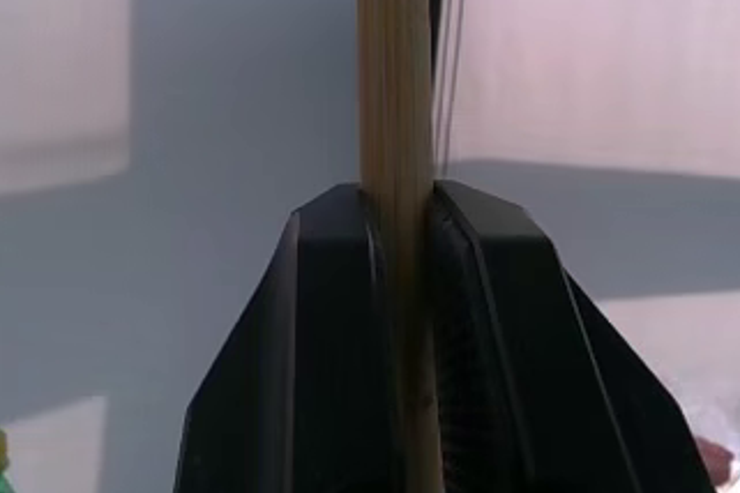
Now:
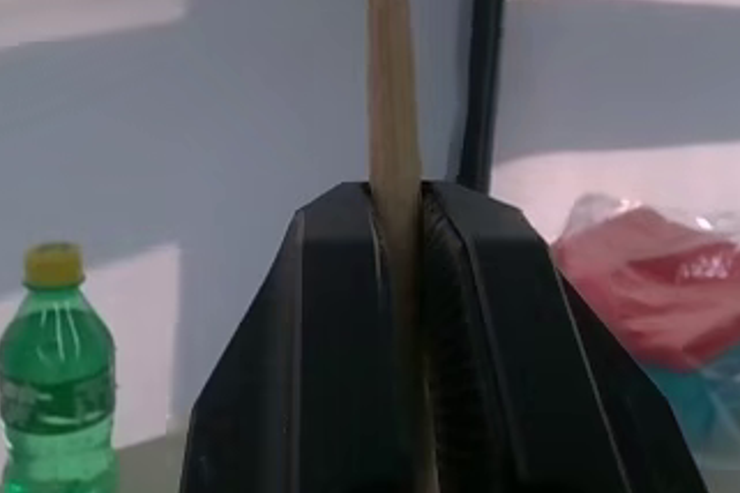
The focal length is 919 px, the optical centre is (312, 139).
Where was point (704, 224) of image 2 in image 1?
hidden
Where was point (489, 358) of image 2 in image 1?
on the gripper
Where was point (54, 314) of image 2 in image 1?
out of view
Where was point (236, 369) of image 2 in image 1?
on the gripper
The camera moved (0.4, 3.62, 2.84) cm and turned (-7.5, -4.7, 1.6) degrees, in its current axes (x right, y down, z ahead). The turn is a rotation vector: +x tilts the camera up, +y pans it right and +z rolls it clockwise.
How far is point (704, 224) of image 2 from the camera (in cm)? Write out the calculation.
Match in image 1: hidden, so can't triangulate
Depth ≈ 76.5 cm
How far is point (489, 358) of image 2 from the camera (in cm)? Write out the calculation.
Match in image 1: it moves with the camera, so can't triangulate
Depth ≈ 6.7 cm
